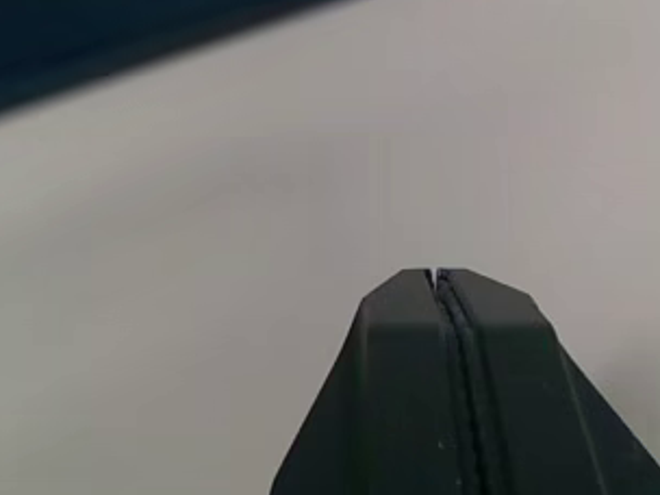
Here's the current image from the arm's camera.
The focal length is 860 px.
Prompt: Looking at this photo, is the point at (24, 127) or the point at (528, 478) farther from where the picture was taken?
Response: The point at (24, 127)

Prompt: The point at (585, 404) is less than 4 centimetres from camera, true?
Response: No

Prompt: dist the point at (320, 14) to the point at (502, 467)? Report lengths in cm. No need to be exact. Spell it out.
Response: Sixteen centimetres

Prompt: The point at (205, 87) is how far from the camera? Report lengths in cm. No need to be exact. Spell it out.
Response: Nineteen centimetres

